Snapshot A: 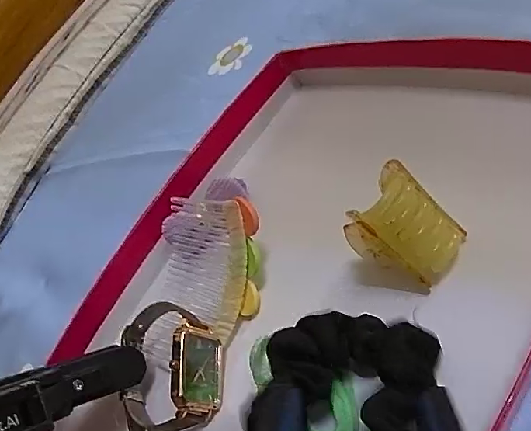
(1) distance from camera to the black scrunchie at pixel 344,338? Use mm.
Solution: 139
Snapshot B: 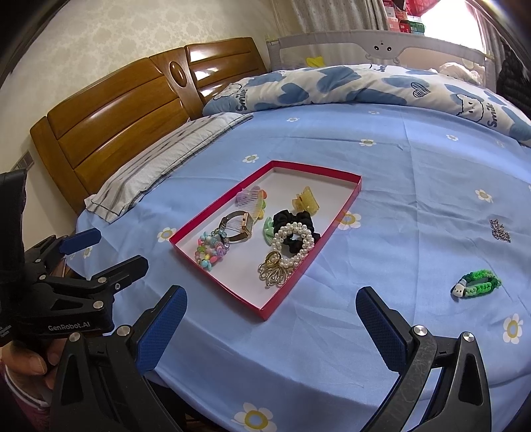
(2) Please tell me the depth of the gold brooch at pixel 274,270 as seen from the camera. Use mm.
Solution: 253
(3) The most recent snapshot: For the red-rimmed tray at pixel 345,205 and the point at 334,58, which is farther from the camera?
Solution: point at 334,58
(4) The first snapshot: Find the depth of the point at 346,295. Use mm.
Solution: 185
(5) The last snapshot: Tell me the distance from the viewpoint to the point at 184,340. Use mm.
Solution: 206
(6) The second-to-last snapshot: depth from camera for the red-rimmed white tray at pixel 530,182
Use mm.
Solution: 163
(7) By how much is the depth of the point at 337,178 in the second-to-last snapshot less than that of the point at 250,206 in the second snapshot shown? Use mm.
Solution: 139
